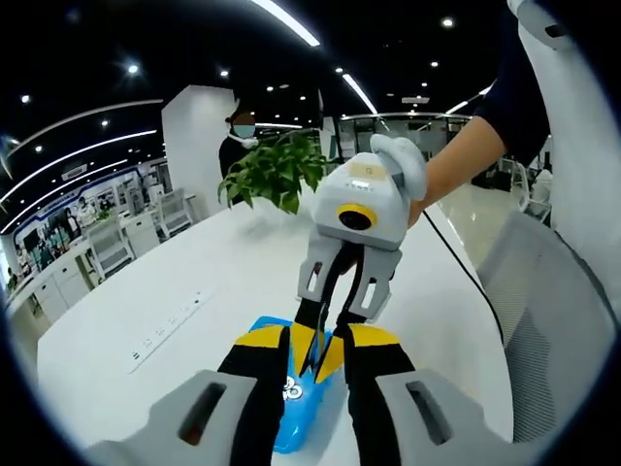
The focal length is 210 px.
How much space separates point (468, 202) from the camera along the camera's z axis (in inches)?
130.77

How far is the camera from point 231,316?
1.136ft

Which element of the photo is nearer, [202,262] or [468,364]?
[468,364]

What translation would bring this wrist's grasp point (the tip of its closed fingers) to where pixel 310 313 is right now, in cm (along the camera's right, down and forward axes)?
(-0.7, 0.6, 4.3)

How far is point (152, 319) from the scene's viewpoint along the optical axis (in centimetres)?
32.5

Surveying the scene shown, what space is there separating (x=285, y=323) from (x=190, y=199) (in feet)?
9.727

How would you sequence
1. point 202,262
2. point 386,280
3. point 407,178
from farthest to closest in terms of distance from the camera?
1. point 202,262
2. point 386,280
3. point 407,178

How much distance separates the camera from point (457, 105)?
4.082m

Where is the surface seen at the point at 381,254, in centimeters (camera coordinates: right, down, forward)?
(5.6, 1.8, 16.6)

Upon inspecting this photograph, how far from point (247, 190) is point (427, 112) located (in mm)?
6287

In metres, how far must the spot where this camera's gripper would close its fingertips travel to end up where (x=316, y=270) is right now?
0.067

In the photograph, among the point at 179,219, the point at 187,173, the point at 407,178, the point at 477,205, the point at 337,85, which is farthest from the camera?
the point at 337,85

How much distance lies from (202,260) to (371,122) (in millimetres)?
6025

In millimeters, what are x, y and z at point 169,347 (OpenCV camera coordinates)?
(-267, 208, 262)

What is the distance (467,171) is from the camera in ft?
0.645

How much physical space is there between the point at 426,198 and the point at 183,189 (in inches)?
120.89

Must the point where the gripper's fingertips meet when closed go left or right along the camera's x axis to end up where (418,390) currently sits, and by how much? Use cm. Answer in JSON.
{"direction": "right", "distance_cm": 3.2}

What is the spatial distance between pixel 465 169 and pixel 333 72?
4446mm

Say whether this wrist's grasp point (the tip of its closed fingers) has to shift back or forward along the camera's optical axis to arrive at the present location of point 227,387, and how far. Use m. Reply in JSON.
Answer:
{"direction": "back", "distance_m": 0.068}

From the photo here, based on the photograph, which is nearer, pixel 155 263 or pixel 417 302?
pixel 417 302

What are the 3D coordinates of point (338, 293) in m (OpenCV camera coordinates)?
(0.045, 0.114, 0.380)

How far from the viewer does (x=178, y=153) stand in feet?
8.980

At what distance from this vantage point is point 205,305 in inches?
14.90

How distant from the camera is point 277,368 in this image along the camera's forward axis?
0.217 ft

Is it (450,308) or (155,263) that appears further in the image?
(155,263)

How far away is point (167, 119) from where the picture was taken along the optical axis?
2.560 meters

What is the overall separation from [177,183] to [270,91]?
2.786m
